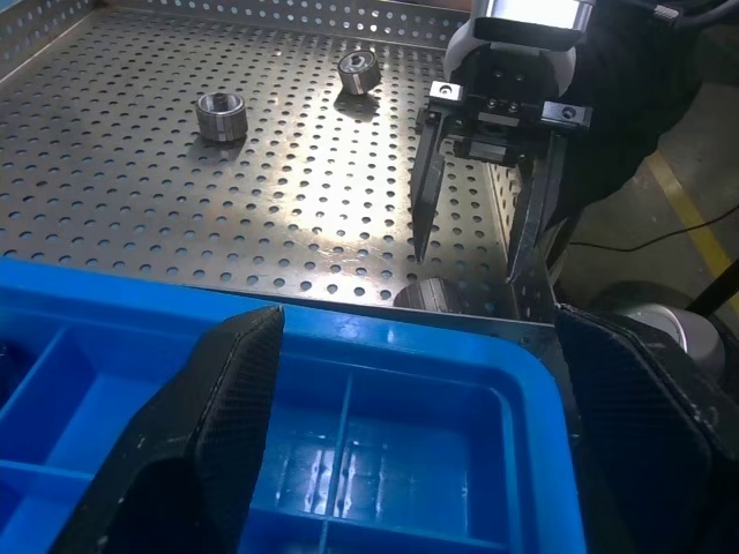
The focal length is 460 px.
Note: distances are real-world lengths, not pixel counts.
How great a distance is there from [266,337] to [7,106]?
1.365ft

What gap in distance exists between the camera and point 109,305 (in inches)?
6.66

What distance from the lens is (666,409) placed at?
6.6 cm

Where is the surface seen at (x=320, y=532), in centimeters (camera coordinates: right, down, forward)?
(-1.5, 8.1, 14.4)

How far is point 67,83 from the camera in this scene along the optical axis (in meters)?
0.395

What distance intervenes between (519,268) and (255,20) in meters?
0.445

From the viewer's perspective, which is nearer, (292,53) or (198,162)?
(198,162)

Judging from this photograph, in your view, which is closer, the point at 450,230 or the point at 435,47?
the point at 450,230

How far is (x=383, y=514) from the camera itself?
0.562ft

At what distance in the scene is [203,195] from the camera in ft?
1.016

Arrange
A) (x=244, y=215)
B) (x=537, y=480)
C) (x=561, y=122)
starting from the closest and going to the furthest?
(x=537, y=480) → (x=561, y=122) → (x=244, y=215)

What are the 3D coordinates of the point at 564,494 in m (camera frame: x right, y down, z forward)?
(0.058, 0.063, 0.132)

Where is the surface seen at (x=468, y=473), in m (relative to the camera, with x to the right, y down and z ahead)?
(0.040, 0.078, 0.181)

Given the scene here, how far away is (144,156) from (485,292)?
10.43 inches

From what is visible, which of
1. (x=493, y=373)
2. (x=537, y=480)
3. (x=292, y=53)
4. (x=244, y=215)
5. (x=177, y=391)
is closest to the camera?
(x=177, y=391)

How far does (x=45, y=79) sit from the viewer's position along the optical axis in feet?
1.306

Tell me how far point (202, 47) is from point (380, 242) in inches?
12.98

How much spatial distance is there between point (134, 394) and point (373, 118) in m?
0.305

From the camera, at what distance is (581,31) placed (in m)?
0.190

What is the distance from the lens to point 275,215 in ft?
0.996

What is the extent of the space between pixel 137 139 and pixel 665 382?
38.0 cm

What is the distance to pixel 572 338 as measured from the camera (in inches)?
3.78

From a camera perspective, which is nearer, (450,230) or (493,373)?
(493,373)
